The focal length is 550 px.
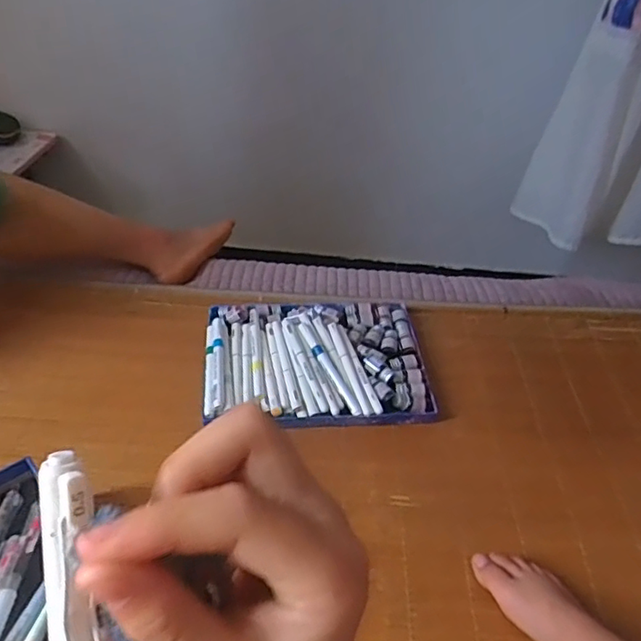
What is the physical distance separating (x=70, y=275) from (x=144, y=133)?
84.1 centimetres

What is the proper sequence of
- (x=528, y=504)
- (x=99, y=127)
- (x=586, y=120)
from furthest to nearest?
1. (x=99, y=127)
2. (x=586, y=120)
3. (x=528, y=504)

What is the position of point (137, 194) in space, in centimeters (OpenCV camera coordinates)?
(-53.0, -36.6, 157.3)

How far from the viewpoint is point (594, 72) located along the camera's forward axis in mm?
1009

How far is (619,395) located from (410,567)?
35.5 centimetres

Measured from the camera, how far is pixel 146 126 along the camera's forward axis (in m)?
1.493

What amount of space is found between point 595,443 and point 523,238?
0.632m

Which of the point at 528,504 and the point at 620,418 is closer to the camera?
the point at 528,504

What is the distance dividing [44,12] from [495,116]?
43.83 inches

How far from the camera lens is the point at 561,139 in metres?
1.081

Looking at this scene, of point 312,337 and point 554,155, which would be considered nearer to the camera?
point 312,337

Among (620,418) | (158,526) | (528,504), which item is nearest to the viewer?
(158,526)

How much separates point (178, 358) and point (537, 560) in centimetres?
45.3

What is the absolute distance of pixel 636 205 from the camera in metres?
1.063

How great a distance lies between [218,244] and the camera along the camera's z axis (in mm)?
890

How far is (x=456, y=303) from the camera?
2.604 feet

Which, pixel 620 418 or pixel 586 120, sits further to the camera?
pixel 586 120

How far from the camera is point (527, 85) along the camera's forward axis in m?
1.157

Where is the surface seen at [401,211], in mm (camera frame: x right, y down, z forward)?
(214, -287, 1440)

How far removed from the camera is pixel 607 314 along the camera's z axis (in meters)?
0.739

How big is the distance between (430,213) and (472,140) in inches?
7.82

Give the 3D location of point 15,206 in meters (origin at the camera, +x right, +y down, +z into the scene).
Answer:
(-0.396, -0.148, 0.703)

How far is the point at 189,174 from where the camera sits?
5.061ft
